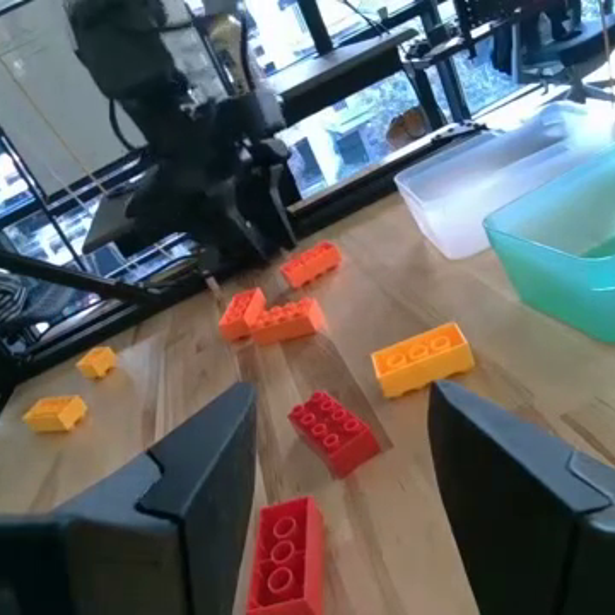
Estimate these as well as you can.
The TCP, moving up or down in the tool frame to center on the red block @ column 330, row 427, needs to go 0.141 m down.
Looking through the camera, the red block @ column 330, row 427 is about 0.357 m away.
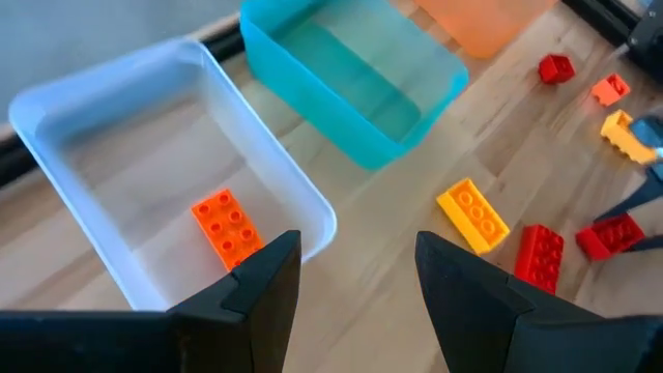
Looking through the camera, the orange-red block @ column 224, row 222 is about 0.247 m away.
